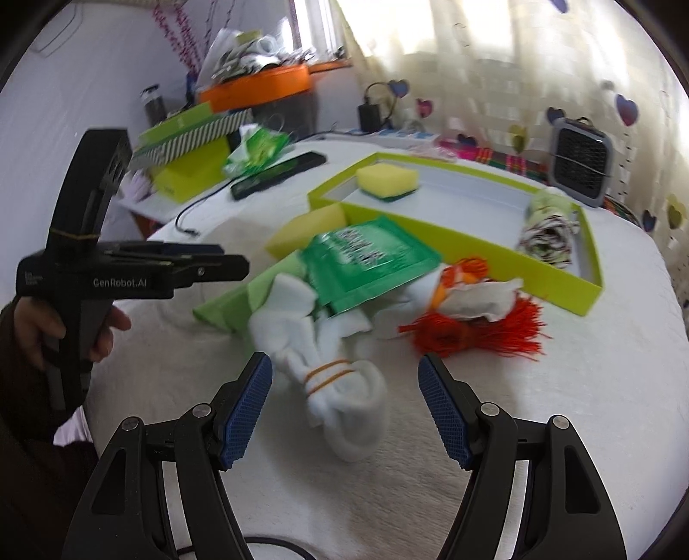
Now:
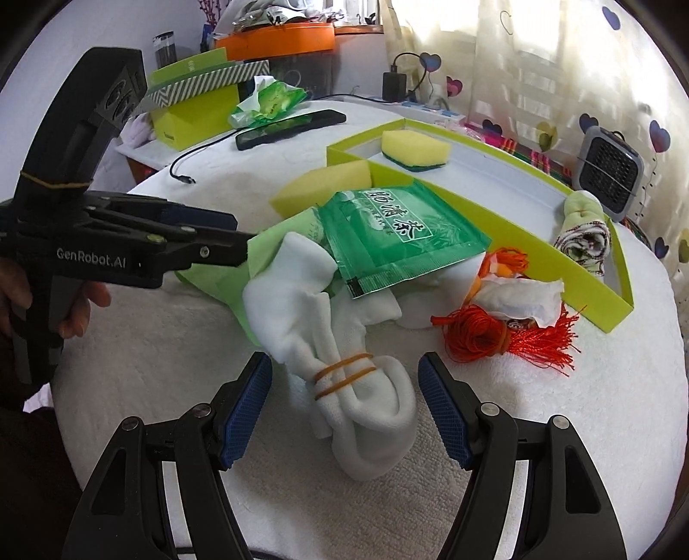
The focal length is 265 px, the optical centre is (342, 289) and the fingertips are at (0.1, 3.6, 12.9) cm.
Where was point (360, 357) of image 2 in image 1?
[339, 362]
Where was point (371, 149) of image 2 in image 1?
[348, 188]
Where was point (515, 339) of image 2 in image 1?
[478, 335]
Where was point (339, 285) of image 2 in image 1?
[320, 309]
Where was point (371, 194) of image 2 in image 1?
[342, 234]
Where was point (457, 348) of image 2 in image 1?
[425, 349]
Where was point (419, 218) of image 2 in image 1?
[381, 248]
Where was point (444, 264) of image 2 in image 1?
[401, 282]
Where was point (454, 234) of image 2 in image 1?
[411, 256]
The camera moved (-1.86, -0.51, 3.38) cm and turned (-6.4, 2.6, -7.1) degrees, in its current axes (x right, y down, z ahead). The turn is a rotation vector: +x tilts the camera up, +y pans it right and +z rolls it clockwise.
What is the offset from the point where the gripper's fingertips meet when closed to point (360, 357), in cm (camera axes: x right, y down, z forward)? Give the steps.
In image 1: (339, 362)
Lens distortion: small
Without the rotation = (339, 362) rotated by (6.4, -2.6, 7.1) degrees = (320, 330)
Parallax in x = 320 − 360 = -40 px
Pixels from centre = 320 − 342 = -22 px
Depth = (focal length × move right − pixels from centre × move ahead) / parallax = (265 × (-1.86) − (-22) × 3.38) / (-40) = (-492.9 − (-74.36)) / (-40) = -418.54 / (-40) = 10.5 cm
Right of the camera = (x − centre x) × depth / focal length = (360 − 342) × 10.5 / 265 = 0.7 cm
Down from the camera = (y − centre y) × depth / focal length = (357 − 289) × 10.5 / 265 = 2.7 cm
Offset = (right, down, depth) − fingertips = (0.7, 2.7, 10.5) − (0.1, 3.6, 12.9) = (0.6, -0.9, -2.4) cm
Between the fingers? maybe
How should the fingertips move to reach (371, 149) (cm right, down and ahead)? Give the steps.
In image 1: (348, 188)
Lens distortion: too large to triangulate
Depth by eye ≈ 25.2 cm
Right of the camera ≈ 3.0 cm
Down from the camera ≈ -14.8 cm
Offset = (right, down, depth) − fingertips = (3.0, -14.8, 25.2) − (0.1, 3.6, 12.9) = (2.9, -18.4, 12.3) cm
Between the fingers? no
